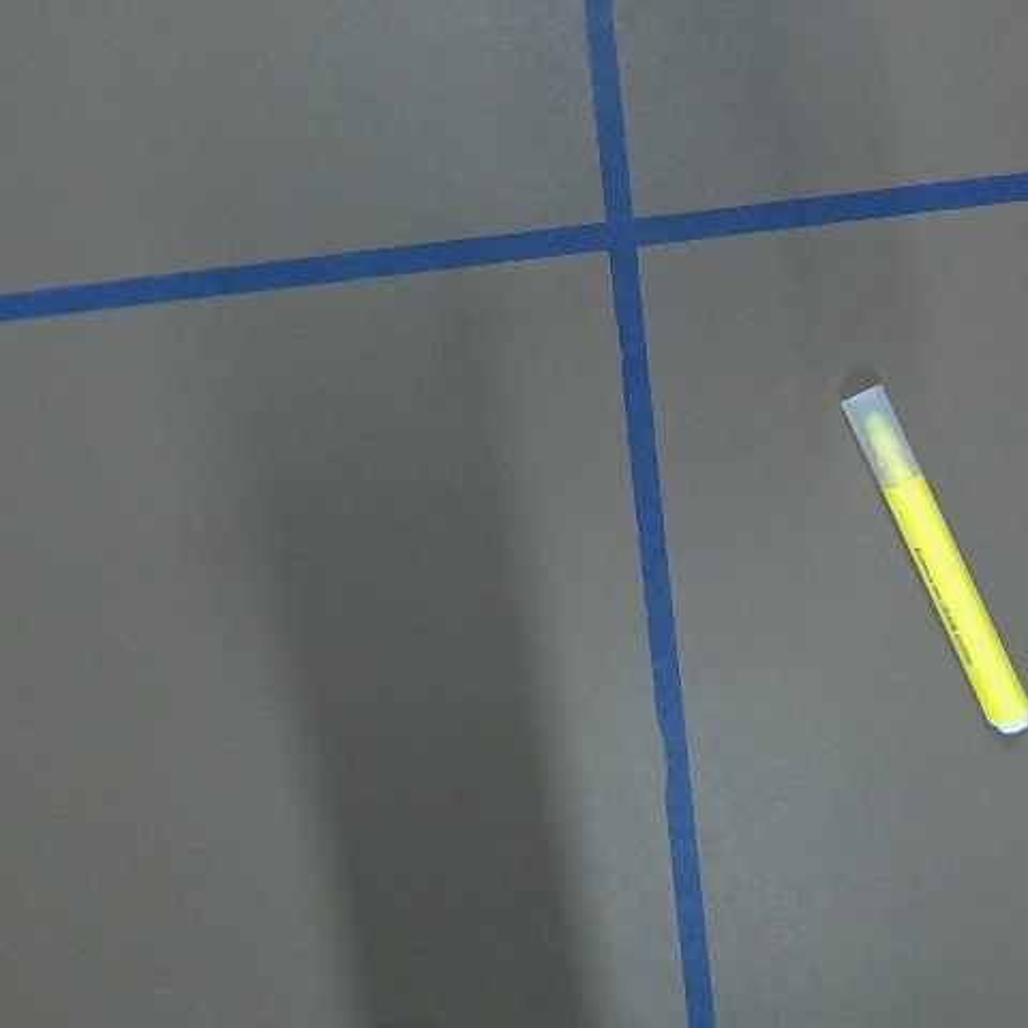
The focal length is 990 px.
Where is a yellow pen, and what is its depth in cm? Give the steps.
Location: (934, 557)
Edge pixels: (857, 383), (1017, 731)
Apparent size = √((1017 - 857)² + (731 - 383)²) = 383 px
Actual size ≈ 13.8 cm
Distance = focal length · actual size / apparent size = 990 · 13.8 / 383 = 35.7 cm
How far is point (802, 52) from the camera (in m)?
0.352
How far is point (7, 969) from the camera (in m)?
0.384
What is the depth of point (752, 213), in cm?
35.6
